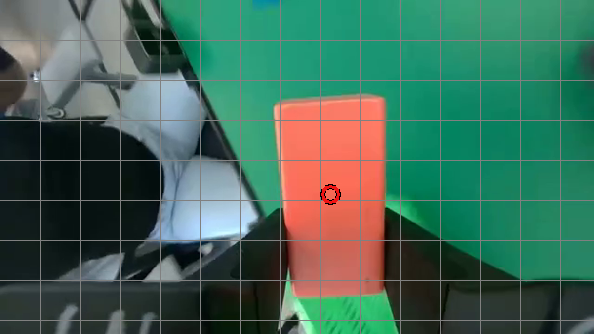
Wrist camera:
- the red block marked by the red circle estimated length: 59 mm
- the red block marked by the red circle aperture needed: 29 mm
